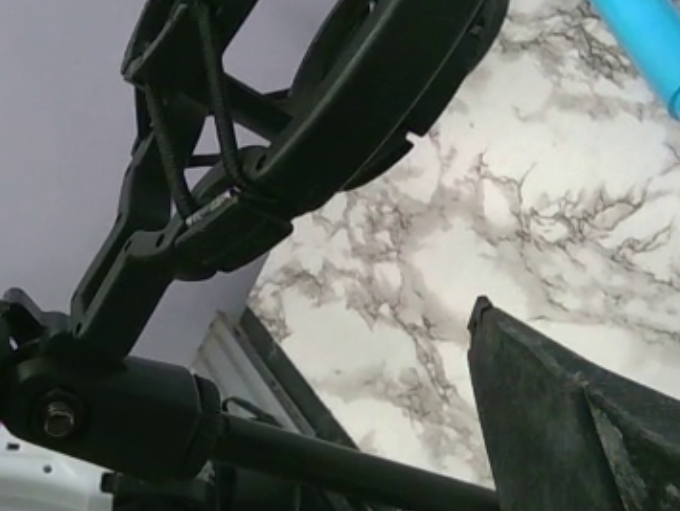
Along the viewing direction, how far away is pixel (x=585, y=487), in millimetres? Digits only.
102
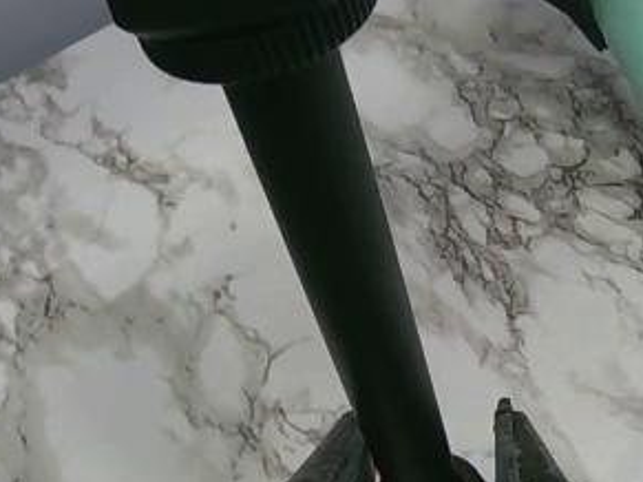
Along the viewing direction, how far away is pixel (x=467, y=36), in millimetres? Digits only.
479
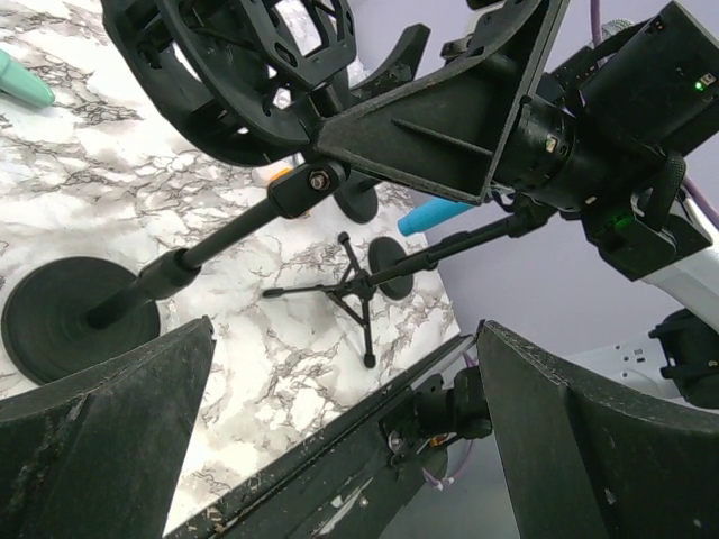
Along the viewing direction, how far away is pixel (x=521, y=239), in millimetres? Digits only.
841
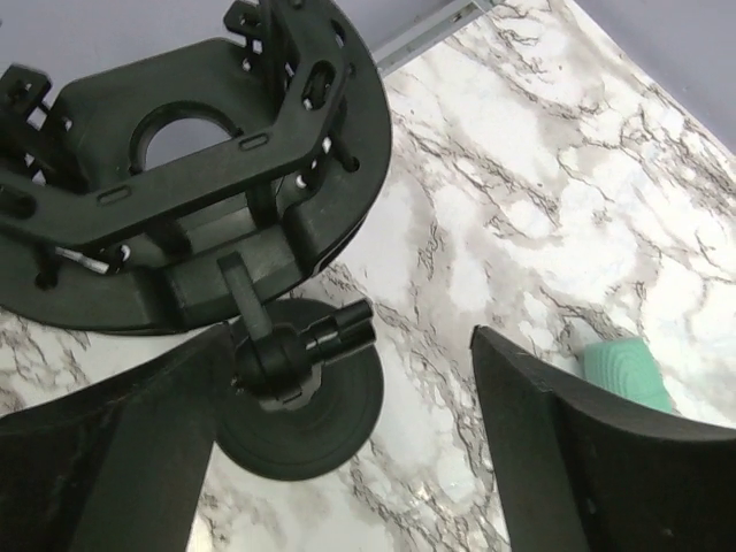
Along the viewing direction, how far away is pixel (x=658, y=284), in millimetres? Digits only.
338
